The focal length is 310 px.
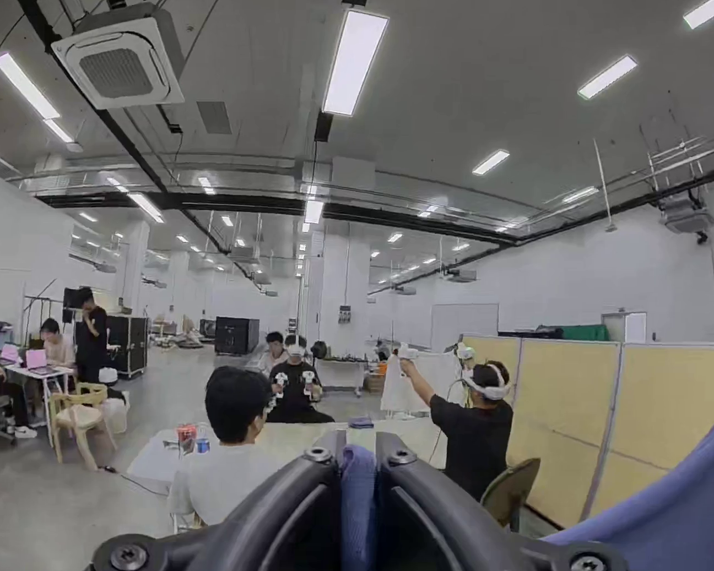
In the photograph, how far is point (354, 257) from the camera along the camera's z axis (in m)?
6.741

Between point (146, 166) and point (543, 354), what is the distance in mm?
5584

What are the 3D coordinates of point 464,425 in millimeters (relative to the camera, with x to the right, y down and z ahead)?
(548, 716, 1440)

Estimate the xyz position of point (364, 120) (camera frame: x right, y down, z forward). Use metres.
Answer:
(0.137, -3.163, 5.501)

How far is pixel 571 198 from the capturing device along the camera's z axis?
7048 mm

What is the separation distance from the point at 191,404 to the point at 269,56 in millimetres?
5481

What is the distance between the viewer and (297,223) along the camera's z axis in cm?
784.2

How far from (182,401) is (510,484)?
492.7 cm

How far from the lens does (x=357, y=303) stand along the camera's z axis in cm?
661.0

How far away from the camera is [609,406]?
140.7 cm

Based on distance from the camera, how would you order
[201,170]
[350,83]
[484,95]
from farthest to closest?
[201,170], [484,95], [350,83]

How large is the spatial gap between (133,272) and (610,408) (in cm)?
866.1

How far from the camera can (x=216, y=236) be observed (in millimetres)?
7584

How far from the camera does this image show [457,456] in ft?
4.582

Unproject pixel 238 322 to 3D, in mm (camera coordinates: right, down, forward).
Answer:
(-2969, 919, 7449)

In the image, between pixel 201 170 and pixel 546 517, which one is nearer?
pixel 546 517

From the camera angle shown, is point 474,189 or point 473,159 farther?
point 474,189

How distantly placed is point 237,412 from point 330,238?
5.958m

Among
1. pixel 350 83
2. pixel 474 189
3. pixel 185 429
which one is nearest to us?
pixel 185 429

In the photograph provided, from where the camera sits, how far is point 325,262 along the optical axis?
6.606 meters

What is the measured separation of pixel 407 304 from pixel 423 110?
15.399ft

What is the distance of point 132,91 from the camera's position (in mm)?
1925

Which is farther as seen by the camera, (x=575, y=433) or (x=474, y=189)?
(x=474, y=189)
